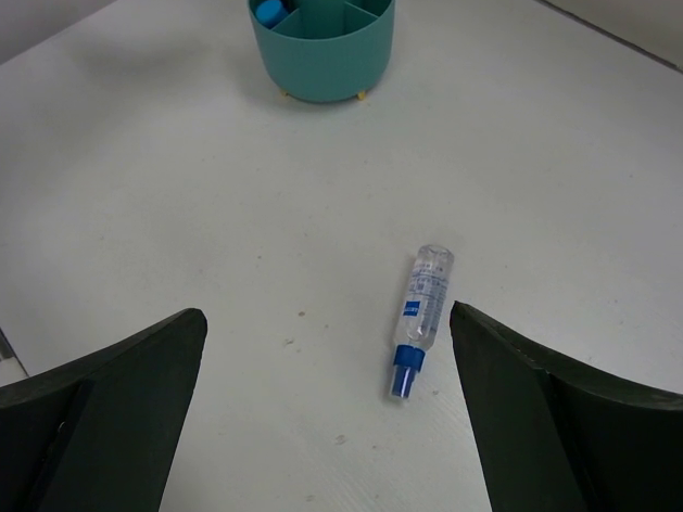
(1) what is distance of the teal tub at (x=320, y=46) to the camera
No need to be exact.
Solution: 40 cm.
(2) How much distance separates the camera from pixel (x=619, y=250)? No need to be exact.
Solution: 39 cm.
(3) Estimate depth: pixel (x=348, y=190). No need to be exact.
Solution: 43 cm.
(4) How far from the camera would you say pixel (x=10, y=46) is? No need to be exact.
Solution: 57 cm.
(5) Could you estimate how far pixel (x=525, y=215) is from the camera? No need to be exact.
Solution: 41 cm.
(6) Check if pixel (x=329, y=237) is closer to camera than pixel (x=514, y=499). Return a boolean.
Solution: False
